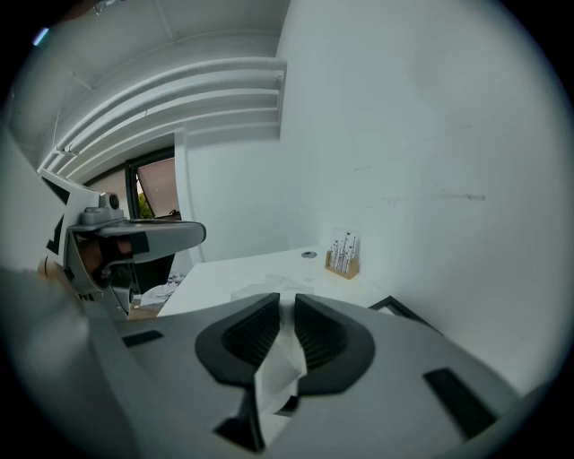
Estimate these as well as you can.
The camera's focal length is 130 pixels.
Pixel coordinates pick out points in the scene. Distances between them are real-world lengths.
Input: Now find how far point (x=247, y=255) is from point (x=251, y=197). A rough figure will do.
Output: about 57cm
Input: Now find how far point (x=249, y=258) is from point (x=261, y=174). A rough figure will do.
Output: about 88cm
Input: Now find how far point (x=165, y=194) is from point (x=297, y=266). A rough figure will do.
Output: about 170cm
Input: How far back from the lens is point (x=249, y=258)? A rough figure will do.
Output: about 58cm
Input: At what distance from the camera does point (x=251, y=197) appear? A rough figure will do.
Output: about 121cm
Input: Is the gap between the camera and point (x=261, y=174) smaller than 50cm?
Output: no
